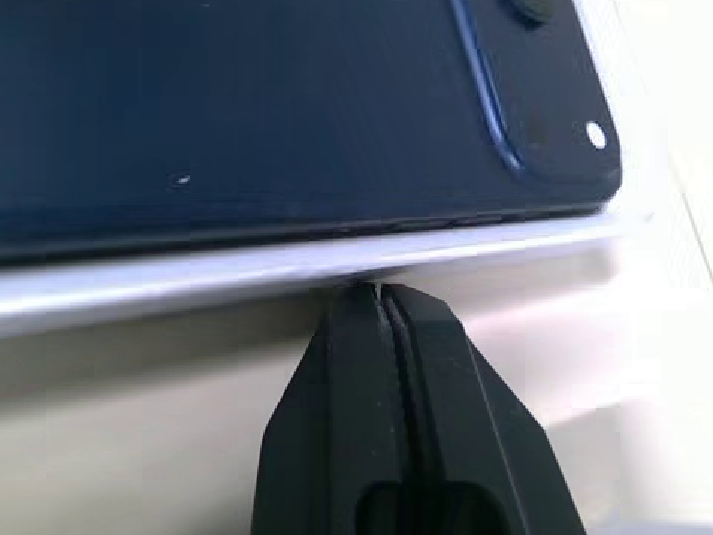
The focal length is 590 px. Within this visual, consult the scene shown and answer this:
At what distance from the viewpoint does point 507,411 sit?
6.7 centimetres

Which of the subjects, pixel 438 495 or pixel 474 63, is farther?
pixel 474 63

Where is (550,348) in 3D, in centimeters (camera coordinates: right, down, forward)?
(4.4, 1.8, 13.5)

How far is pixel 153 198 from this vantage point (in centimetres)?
7.1

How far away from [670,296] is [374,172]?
0.417 ft

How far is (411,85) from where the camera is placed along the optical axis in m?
0.101

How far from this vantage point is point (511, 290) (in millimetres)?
134

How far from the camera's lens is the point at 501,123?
115mm

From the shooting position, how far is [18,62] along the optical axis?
0.218 feet

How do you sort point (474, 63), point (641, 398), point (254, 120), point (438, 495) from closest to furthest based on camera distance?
point (438, 495), point (254, 120), point (474, 63), point (641, 398)

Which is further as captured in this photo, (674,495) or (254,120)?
(674,495)

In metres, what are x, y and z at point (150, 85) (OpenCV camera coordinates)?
(-0.026, -0.023, 0.074)

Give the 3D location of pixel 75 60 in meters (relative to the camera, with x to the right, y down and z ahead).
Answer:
(-0.034, -0.025, 0.069)

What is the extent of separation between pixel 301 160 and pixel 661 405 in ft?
0.410

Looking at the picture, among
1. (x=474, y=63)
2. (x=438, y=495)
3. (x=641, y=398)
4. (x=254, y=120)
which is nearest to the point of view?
(x=438, y=495)

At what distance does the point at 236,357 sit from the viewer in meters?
0.093

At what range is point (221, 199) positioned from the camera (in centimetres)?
7.6

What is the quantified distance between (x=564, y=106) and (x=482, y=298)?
45 millimetres

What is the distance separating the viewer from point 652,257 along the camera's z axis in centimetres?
17.7

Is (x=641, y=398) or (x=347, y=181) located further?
(x=641, y=398)

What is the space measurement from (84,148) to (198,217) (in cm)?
1.6

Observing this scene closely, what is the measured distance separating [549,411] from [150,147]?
101mm
